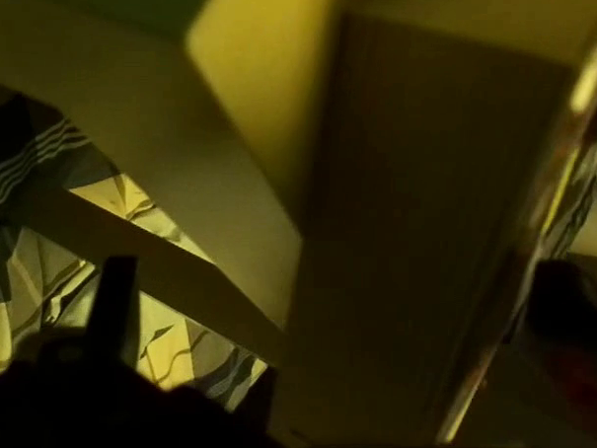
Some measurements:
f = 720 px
viewer distance to pixel column 430, row 22 (m) ... 0.100
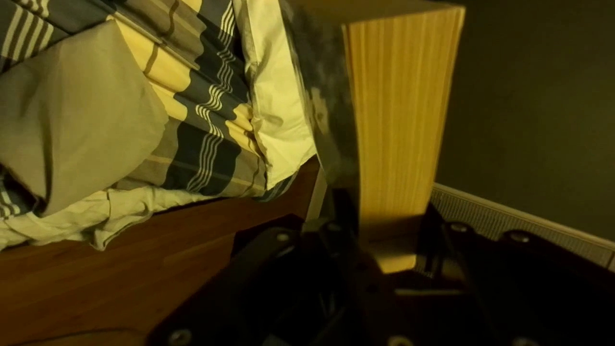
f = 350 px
viewer distance to pixel column 17, row 297 (m) ... 1.173
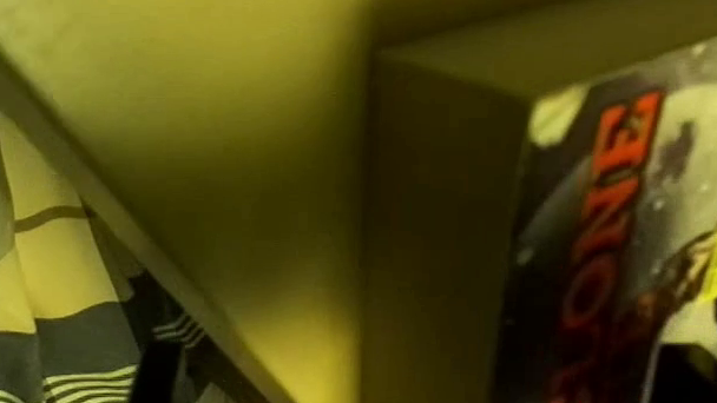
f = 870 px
viewer distance to pixel column 479, row 239 (m) ... 0.129
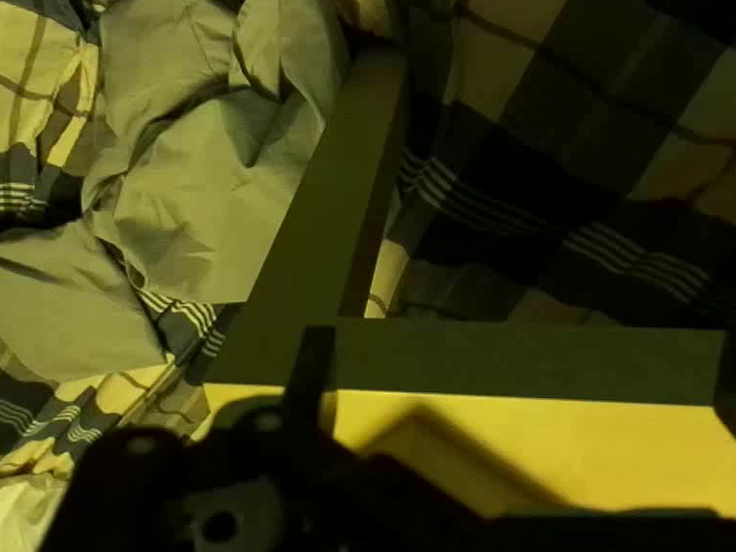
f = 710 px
viewer distance to pixel column 505, row 285 (m) ... 0.757
